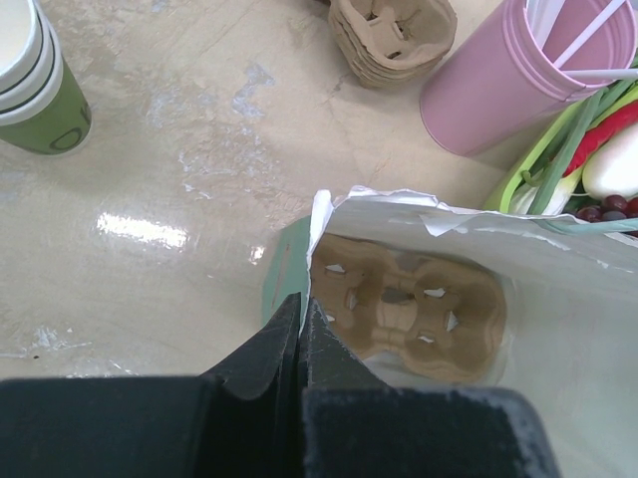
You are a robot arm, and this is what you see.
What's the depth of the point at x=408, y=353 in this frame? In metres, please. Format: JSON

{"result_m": 0.342}

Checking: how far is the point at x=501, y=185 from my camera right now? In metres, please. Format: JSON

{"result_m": 0.361}

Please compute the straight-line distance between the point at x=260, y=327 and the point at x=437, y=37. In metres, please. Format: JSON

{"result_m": 0.319}

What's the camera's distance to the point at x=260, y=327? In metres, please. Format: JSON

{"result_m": 0.357}

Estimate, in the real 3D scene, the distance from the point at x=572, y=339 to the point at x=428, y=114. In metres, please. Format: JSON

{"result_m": 0.256}

